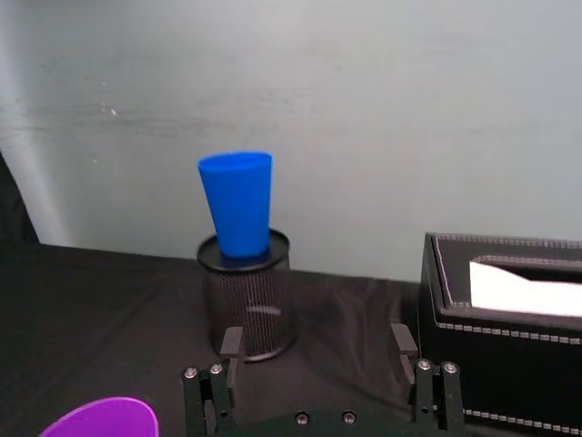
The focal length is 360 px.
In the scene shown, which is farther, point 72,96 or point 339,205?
point 72,96

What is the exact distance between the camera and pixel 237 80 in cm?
70.3

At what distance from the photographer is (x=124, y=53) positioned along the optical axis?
740mm

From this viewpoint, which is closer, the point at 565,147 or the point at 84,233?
the point at 565,147

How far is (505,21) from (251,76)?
0.438m

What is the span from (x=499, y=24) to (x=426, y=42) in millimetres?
111

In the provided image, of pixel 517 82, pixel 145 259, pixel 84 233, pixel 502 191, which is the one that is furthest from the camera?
pixel 84 233

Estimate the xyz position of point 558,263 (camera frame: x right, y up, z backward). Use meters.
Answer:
(0.216, -0.036, -0.285)

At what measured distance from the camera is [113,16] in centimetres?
71.6

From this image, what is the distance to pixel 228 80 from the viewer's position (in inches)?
27.83

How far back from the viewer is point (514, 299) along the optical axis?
239 millimetres

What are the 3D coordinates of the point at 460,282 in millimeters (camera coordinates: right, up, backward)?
(127, -47, -265)

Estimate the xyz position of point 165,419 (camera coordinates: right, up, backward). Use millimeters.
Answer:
(-96, -155, -274)

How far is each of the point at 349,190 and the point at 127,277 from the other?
0.444m

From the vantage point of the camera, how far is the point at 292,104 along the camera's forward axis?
69.4 centimetres

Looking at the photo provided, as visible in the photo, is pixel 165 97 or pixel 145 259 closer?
pixel 145 259

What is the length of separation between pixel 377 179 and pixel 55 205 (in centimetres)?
83.8

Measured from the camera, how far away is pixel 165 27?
0.699 m

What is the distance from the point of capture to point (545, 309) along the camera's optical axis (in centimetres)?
22.7

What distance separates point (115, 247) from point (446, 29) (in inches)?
35.75

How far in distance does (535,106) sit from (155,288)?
2.168 ft

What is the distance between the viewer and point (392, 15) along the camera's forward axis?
59.7 cm

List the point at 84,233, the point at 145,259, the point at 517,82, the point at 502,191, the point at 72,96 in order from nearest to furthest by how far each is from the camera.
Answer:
the point at 145,259 < the point at 517,82 < the point at 502,191 < the point at 72,96 < the point at 84,233
